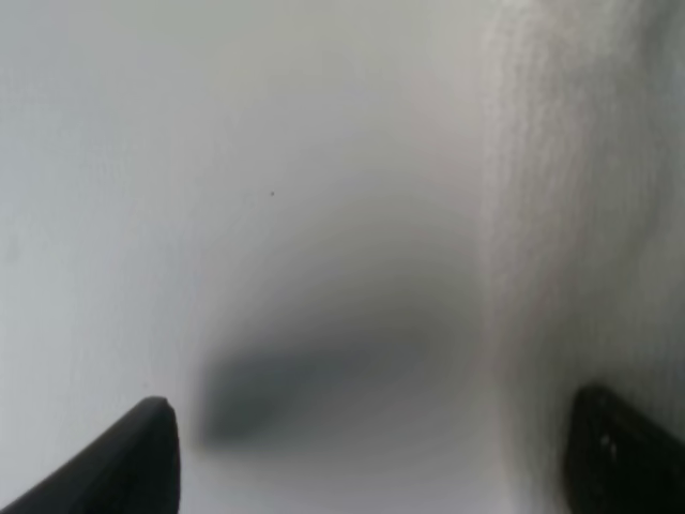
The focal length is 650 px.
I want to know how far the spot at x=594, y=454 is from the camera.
9.8 centimetres

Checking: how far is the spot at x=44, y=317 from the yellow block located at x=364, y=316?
I can't tell, because I don't see any yellow block.

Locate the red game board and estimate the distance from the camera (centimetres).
I don't see any red game board in this image.

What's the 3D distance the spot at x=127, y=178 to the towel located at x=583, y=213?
8.3 centimetres

